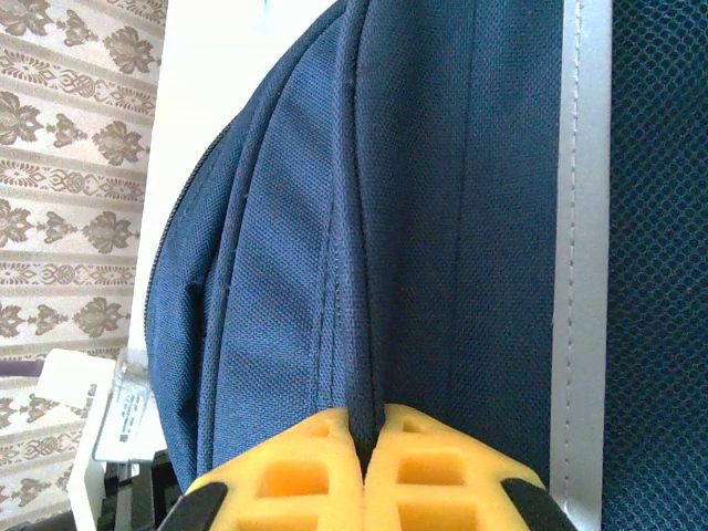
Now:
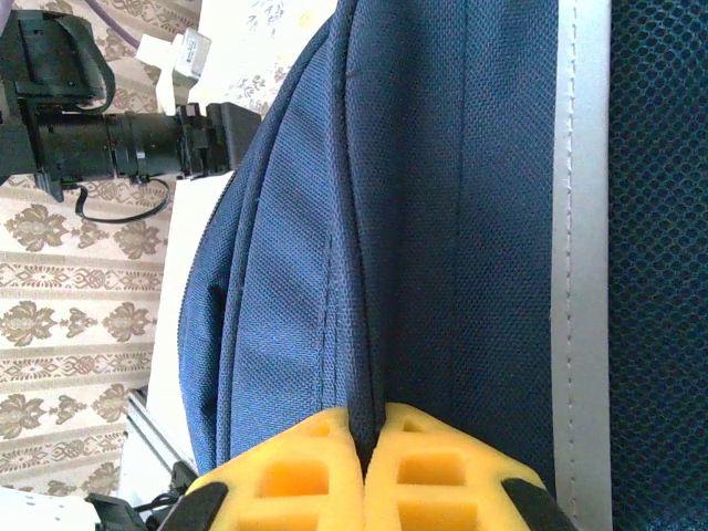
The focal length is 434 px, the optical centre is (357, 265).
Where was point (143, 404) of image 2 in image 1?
hidden
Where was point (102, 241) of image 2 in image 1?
[70, 236]
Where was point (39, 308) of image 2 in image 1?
[4, 306]
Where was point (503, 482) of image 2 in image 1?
on the gripper
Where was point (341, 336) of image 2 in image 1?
moved
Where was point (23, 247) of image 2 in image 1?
out of view
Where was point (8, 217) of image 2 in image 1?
out of view
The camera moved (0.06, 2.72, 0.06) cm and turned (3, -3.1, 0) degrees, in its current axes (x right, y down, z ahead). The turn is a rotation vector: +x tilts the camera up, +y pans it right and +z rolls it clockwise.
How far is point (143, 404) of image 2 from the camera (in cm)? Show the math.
Match in image 1: hidden, so can't triangulate
Estimated depth ≈ 70.3 cm
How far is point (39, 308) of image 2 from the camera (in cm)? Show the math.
Match in image 1: (4, 306)
Lens distortion: small
With the camera's turn undone = (4, 306) rotated by (-3, 3.1, 0) degrees = (39, 327)
Disparity in y = 327 - 308 = 19 px
Pixels from centre = 327 - 265 = 62 px
Depth = (focal length * move down - pixels from centre * move ahead) / disparity = (434 * 2.72 - 62 * 0.06) / 19 = (1180.48 - 3.72) / 19 = 1176.76 / 19 = 61.9 cm
